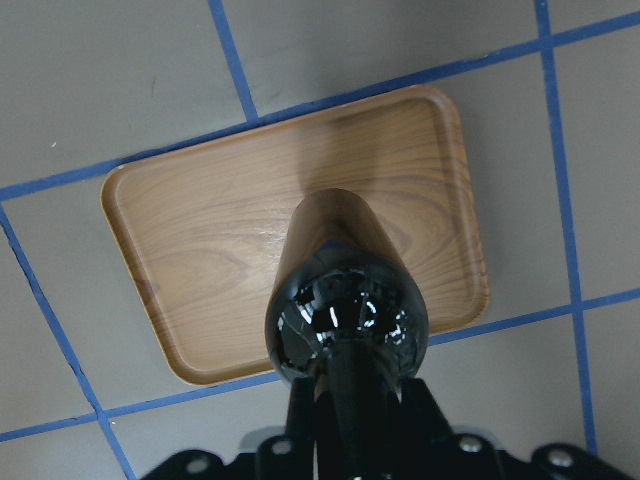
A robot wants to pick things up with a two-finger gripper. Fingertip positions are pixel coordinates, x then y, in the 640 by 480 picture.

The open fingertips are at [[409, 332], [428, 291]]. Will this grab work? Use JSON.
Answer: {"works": false, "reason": "misses"}

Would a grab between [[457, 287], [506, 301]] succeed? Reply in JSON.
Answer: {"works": true}

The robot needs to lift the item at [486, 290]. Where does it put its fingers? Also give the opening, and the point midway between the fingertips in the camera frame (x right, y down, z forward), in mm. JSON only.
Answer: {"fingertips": [[464, 291], [496, 304]], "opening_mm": 34, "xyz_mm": [147, 53, 433]}

